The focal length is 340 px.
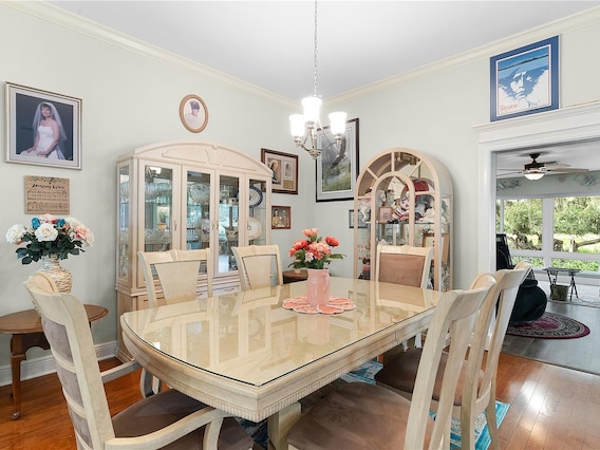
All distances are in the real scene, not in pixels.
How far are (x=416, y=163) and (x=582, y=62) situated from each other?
1454mm

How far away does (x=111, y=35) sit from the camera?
2889 mm

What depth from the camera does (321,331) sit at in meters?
1.38

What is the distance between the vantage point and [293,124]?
2302mm

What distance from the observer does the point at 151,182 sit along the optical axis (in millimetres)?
2838

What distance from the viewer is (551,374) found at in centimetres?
269

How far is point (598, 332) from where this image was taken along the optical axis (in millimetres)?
3848

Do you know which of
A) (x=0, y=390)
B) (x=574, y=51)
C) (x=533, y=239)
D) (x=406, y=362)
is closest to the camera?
(x=406, y=362)

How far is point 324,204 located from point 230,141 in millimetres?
1512

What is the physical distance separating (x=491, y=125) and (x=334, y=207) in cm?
201

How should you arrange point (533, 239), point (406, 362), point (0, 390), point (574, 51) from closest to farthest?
point (406, 362) → point (0, 390) → point (574, 51) → point (533, 239)

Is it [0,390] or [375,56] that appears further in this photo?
[375,56]

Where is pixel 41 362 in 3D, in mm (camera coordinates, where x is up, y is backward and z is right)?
(-1058, -2590, -1984)

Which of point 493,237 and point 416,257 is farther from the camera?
point 493,237

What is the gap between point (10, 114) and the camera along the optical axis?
2.41 metres

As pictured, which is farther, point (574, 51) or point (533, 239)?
point (533, 239)

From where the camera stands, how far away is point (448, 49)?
3.22m

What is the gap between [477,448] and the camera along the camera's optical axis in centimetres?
180

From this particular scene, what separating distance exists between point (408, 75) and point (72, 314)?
3844mm

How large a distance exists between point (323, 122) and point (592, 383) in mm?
3776

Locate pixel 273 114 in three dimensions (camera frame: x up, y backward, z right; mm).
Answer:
(1398, -4312, -344)

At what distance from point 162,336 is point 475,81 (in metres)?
3.49

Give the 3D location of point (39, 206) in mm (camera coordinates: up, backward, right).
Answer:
(140, -2555, -1973)
